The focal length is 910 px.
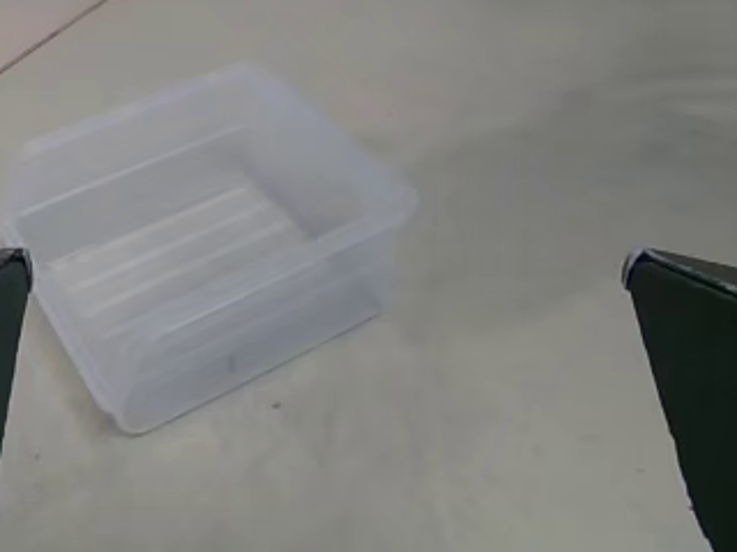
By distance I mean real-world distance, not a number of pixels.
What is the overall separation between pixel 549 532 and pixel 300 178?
15.8cm

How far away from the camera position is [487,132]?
35.4cm

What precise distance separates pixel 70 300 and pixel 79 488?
0.235 feet

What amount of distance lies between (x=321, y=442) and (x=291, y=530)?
0.028 metres

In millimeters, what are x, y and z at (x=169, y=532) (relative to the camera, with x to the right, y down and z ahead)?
(-51, 66, 232)

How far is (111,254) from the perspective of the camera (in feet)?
0.998

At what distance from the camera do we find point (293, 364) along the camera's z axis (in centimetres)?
27.2

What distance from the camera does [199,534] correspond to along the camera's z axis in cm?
23.2

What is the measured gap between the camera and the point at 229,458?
9.79 inches

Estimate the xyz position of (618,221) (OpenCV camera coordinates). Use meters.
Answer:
(0.083, -0.019, 0.316)

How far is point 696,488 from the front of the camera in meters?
0.096

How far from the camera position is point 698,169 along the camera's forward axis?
1.102ft

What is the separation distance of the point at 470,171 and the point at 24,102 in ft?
0.640

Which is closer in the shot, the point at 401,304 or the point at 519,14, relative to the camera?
the point at 401,304

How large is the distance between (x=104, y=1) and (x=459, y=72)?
0.195 m

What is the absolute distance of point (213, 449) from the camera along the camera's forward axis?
25.0cm

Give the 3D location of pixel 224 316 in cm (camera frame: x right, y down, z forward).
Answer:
(-4.4, 1.2, 27.6)

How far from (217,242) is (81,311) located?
0.052 metres

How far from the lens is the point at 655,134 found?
35.2cm
